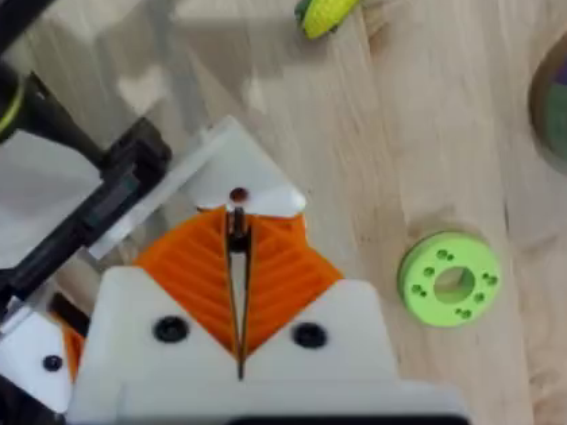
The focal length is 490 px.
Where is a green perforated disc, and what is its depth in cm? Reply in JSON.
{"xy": [451, 269], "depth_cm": 45.6}
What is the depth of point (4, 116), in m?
0.130
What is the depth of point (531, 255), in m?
0.461
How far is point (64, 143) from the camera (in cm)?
21.5
